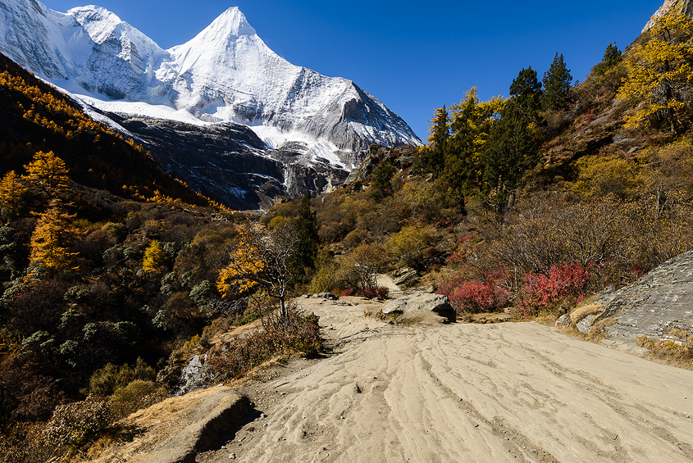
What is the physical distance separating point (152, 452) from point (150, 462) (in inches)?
18.5

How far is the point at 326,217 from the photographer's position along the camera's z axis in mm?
35529

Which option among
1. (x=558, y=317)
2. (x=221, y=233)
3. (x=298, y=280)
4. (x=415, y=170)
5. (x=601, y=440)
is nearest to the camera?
(x=601, y=440)

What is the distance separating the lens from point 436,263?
19094mm

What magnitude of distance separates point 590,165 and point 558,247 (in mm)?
11218

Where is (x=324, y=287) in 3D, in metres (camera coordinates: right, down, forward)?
(-1.36, 3.93, 19.65)

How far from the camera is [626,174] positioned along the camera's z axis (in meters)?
13.6

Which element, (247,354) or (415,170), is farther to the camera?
(415,170)

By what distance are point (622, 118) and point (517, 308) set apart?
21.1 m

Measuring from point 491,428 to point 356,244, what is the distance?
23.2 m

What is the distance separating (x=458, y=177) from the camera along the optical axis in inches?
959

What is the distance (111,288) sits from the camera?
21.0 metres

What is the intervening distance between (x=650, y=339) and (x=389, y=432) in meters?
5.19

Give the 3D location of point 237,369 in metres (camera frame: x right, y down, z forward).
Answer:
(-2.68, 3.49, 7.23)

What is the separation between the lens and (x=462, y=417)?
3.40 meters

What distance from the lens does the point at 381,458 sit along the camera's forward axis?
9.43 ft

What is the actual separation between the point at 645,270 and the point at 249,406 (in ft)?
35.2

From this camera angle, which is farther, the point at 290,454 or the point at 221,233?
the point at 221,233

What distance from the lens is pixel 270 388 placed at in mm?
5389

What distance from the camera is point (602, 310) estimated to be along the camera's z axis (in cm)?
602

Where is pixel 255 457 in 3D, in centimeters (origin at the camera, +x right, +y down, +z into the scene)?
(-103, 263, 326)

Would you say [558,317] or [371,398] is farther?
[558,317]

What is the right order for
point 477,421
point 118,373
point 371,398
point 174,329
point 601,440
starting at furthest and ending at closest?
point 174,329, point 118,373, point 371,398, point 477,421, point 601,440
